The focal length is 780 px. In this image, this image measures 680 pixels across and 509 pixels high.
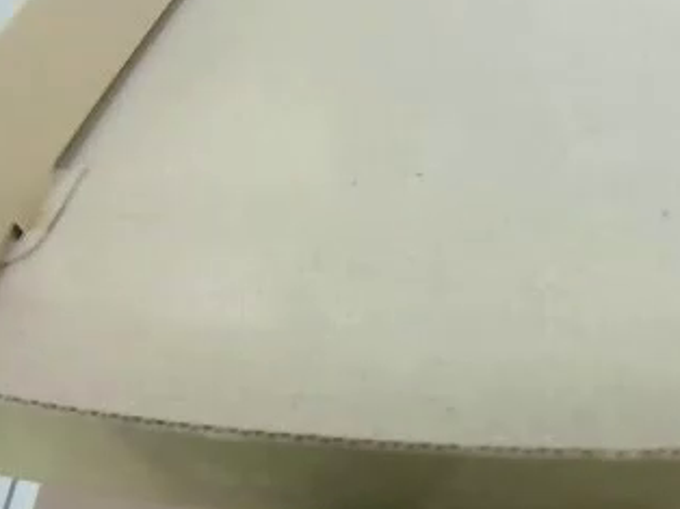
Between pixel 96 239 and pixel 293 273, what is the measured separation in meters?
0.053

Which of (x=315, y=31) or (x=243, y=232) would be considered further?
(x=315, y=31)

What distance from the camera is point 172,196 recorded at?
179mm

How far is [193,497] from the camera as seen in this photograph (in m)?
0.114

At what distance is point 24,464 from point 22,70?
0.107 metres

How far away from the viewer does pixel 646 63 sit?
0.166 metres

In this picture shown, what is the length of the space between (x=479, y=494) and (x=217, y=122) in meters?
0.128

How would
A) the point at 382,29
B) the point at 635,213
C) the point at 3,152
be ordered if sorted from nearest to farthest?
1. the point at 635,213
2. the point at 3,152
3. the point at 382,29

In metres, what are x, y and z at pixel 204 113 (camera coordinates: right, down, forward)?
(-0.036, -0.036, 0.200)

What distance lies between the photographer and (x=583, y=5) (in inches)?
7.44

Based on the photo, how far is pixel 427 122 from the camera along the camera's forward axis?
17.3 cm

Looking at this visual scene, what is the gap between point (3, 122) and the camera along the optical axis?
18.0 cm

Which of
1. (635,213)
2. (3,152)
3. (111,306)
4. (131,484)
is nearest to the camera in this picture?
(131,484)

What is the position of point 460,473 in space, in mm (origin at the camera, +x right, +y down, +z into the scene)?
(14, 27, 93)

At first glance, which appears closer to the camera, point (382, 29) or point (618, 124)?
point (618, 124)

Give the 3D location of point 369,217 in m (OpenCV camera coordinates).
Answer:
(0.006, -0.007, 0.157)

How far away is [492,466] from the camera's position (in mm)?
91

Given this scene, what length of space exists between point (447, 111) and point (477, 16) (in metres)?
0.041

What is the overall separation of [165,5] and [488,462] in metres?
0.203

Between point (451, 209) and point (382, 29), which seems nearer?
point (451, 209)

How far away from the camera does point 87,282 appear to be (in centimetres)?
16.6

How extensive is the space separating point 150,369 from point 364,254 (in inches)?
1.82

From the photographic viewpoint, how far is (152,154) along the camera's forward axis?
193 millimetres
